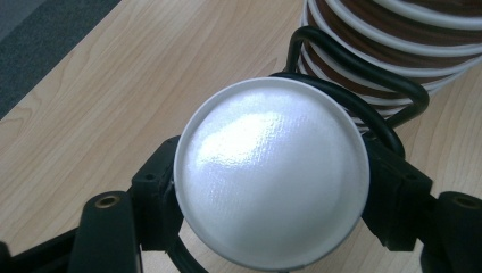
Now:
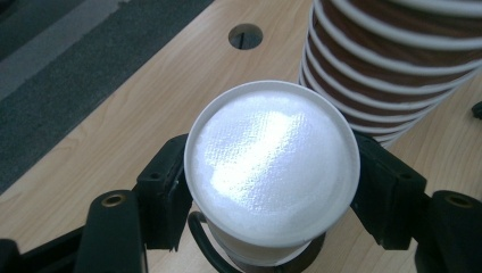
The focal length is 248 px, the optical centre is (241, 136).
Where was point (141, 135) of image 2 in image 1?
[109, 101]
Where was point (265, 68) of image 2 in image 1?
[257, 14]
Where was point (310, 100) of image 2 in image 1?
moved
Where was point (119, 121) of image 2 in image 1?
[81, 84]
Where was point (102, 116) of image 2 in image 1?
[60, 79]
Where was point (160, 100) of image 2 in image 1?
[130, 57]
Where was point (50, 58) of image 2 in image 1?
[14, 22]
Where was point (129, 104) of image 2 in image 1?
[91, 63]
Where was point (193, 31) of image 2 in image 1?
out of view
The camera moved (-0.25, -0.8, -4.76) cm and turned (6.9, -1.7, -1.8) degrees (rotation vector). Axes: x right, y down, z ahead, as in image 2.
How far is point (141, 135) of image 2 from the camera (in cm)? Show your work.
In image 1: (109, 101)
Lens distortion: small
With the camera's turn undone = (109, 101) rotated by (-6.9, 1.7, 1.8) degrees = (120, 127)
Parallax in x = 120 - 141 = -21 px
Pixels from centre = 120 - 241 = -121 px
Depth = (focal length * move right - pixels from centre * move ahead) / parallax = (248 * (-0.25) - (-121) * (-4.76)) / (-21) = (-62 - 575.96) / (-21) = -637.96 / (-21) = 30.4 cm
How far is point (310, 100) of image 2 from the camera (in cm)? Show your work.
In image 1: it moved, so can't triangulate
Depth: about 8.7 cm
